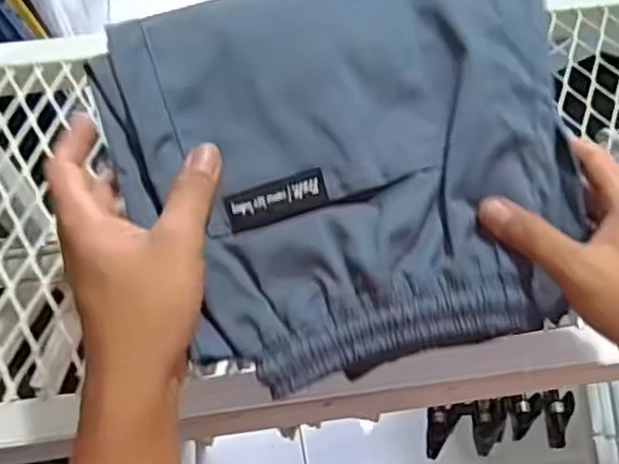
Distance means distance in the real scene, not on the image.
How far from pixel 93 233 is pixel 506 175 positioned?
0.733ft

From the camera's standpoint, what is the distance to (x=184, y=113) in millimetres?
412

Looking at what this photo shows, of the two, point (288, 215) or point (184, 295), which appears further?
point (288, 215)

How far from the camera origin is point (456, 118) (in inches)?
15.57

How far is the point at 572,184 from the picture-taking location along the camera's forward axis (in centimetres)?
41.3

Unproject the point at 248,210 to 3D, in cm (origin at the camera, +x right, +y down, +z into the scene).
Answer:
(-3.4, -1.2, 40.2)

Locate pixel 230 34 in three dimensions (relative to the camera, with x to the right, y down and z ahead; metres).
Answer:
(-0.043, -0.110, 0.411)

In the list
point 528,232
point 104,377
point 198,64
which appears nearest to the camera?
point 104,377

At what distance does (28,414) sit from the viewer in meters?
0.50

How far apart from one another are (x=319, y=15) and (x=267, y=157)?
0.08 m

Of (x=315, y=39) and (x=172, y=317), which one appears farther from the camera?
(x=315, y=39)

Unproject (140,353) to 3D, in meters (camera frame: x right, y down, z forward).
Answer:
(-0.077, 0.056, 0.329)

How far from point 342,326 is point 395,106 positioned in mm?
132

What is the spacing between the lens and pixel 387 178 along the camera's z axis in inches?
15.64

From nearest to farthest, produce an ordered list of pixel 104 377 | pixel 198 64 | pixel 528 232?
pixel 104 377, pixel 528 232, pixel 198 64

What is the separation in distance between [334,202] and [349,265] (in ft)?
0.12

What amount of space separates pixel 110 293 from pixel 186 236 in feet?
0.15

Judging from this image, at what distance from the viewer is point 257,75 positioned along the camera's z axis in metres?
0.41

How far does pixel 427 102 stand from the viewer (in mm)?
411

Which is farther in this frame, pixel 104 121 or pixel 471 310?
pixel 104 121

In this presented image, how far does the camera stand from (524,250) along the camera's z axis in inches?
14.67

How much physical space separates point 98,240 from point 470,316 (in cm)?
19.5

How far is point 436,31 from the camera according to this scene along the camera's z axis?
414 millimetres
